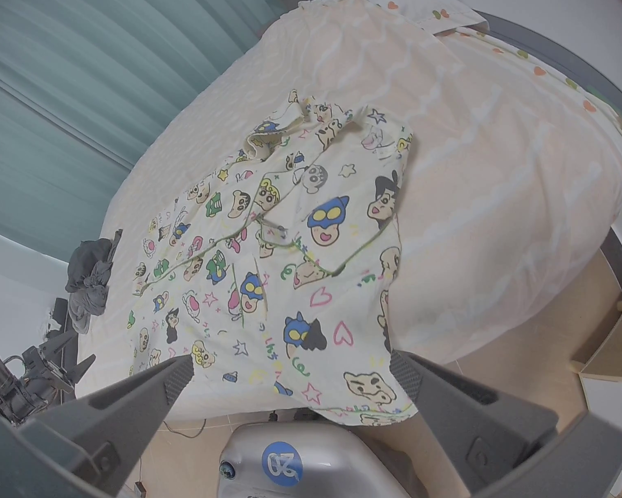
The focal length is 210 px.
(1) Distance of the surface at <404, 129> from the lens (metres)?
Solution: 0.226 metres, roughly.
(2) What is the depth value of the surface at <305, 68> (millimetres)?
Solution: The surface at <305, 68> sits about 372 millimetres away.
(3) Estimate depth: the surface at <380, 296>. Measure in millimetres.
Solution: 186 millimetres from the camera.
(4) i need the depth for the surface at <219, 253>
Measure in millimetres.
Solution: Roughly 307 millimetres from the viewpoint.
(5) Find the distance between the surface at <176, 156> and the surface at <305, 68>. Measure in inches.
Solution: They're about 22.5 inches apart.
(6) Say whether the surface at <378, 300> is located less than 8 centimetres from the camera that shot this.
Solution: no
